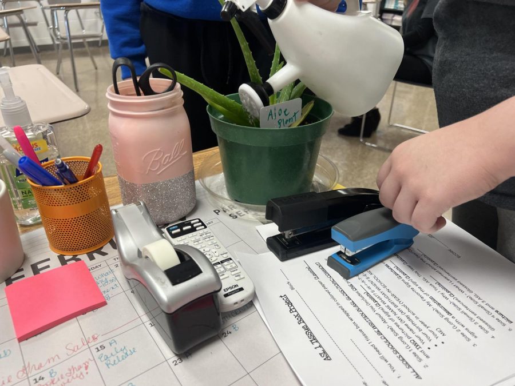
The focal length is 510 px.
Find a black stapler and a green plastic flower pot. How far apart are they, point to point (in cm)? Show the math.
Black stapler: at (314, 218), depth ≈ 54.0 cm
Green plastic flower pot: at (270, 154), depth ≈ 57.5 cm
Difference in the image plane ≈ 8.4 cm
Depth difference = 57.5 − 54.0 = 3.5 cm
Total distance = √(difference in the image plane² + depth difference²) = √(8.4² + 3.5²) = 9.1 cm
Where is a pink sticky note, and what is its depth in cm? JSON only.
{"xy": [52, 299], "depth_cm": 48.7}
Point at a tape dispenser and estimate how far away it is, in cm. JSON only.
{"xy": [168, 279], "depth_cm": 42.2}
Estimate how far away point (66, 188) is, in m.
0.515
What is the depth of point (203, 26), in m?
0.794
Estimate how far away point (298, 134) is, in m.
0.560
